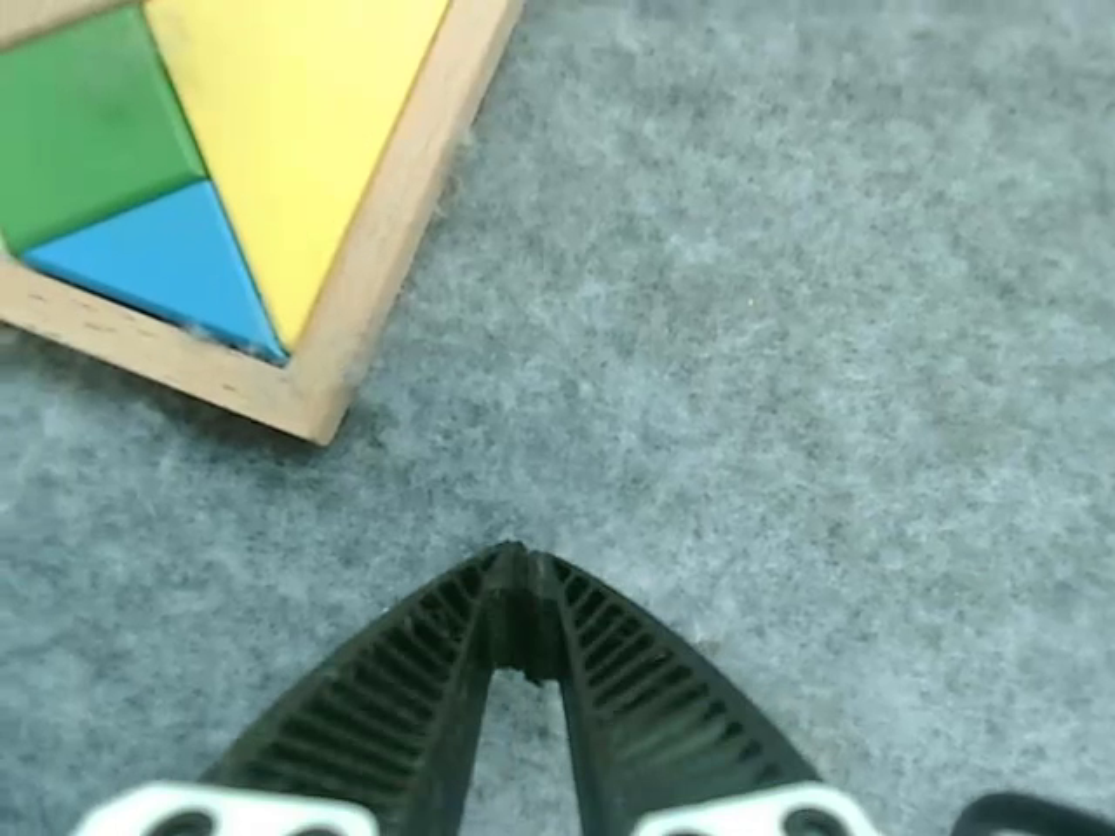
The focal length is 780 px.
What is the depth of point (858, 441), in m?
0.14
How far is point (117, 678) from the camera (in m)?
0.13
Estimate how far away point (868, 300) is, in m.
0.14
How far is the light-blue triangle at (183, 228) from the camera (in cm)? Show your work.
True size ≈ 2.4 cm
Edges: (151, 313), (202, 181)
Apparent size = √((202 - 151)² + (313 - 181)²) = 142 px
Depth = focal length · true size / apparent size = 780 · 2.4 / 142 = 13.2 cm
